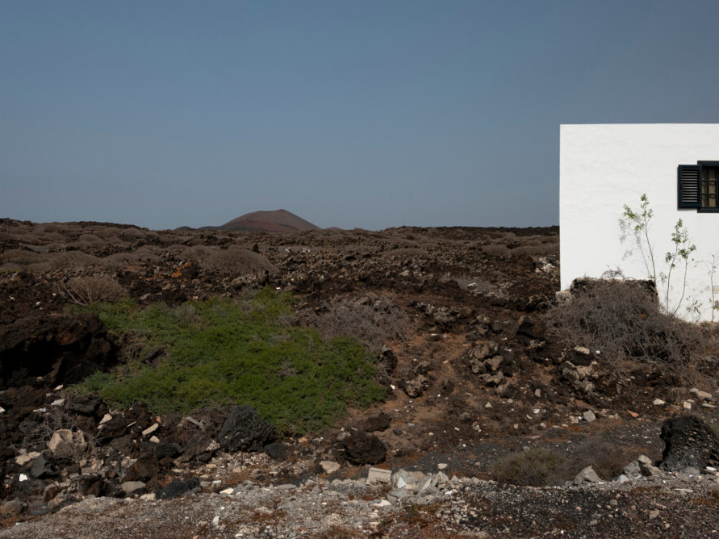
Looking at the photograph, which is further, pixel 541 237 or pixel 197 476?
pixel 541 237

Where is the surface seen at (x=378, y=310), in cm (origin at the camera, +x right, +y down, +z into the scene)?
(32, 70, 901)

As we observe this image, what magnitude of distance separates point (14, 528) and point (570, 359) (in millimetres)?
6940

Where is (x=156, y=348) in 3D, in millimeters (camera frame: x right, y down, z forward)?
(-2919, 1150, 7715)

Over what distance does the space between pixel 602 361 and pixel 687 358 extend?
1286mm

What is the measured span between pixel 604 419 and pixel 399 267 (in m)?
6.39

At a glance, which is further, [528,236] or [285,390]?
[528,236]

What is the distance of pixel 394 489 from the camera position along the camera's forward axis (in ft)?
15.2

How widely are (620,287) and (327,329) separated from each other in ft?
16.2

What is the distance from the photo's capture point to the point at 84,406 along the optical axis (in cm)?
640

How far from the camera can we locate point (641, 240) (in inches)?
360

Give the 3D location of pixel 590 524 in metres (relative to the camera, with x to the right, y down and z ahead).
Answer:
(1.61, 1.78, 3.63)

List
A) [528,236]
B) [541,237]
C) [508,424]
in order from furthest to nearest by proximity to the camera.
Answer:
[528,236]
[541,237]
[508,424]

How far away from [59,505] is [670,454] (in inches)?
220

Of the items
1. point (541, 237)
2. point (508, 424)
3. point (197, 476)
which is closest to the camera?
point (197, 476)

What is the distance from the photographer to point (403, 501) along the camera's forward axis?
4.26 meters

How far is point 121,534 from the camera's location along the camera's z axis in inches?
152

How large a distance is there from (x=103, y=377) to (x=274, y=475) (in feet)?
10.0

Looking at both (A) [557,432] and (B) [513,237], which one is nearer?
(A) [557,432]

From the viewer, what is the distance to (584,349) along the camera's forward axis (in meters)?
7.97

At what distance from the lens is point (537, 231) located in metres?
37.2

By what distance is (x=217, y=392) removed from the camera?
6.79 meters

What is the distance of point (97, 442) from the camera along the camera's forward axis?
5.92 m
